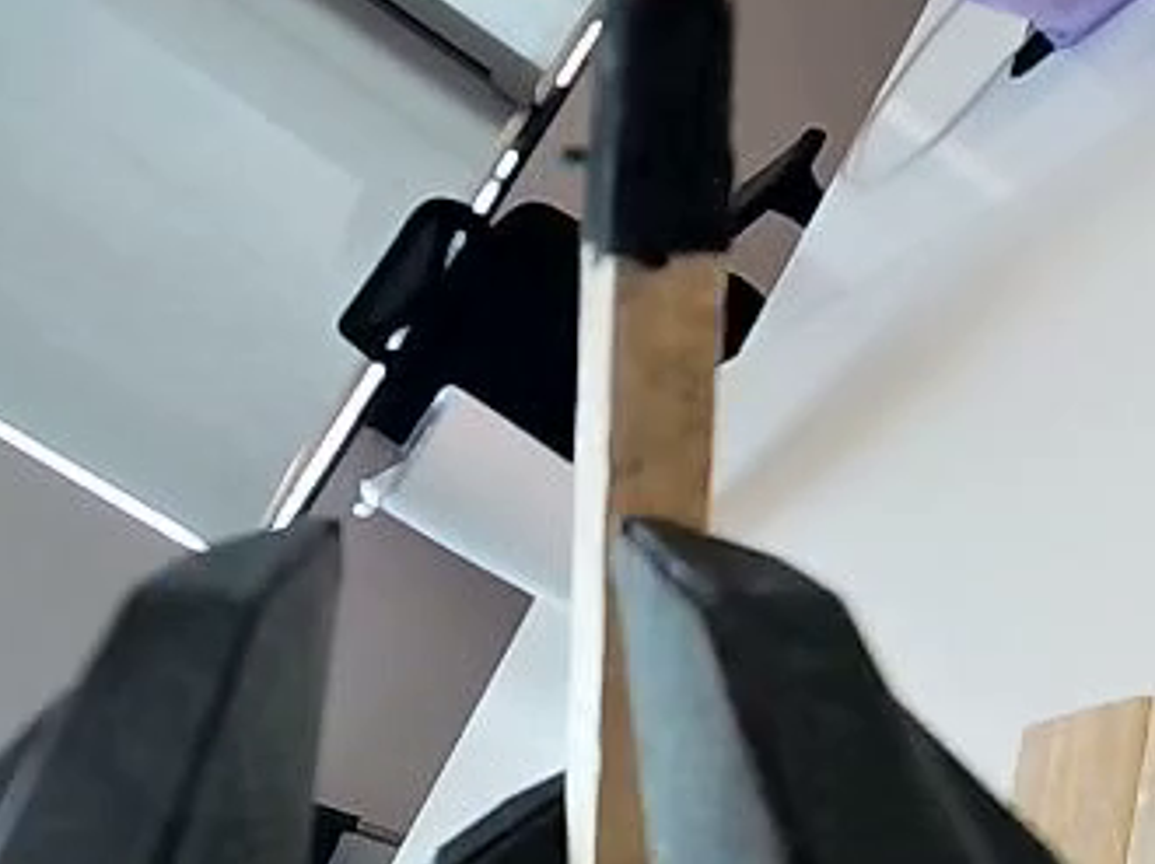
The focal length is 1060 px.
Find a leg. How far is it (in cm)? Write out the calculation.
Location: (649, 428)
Endpoints: (575, 448), (711, 454)
Size in pixels = √((711 - 575)² + (454 - 448)²) = 136 px
True size ≈ 1.3 cm
Depth = focal length · true size / size in pixels = 1060 · 1.3 / 136 = 10.1 cm
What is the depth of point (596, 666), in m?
0.101
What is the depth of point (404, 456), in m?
0.605
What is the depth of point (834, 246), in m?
0.724
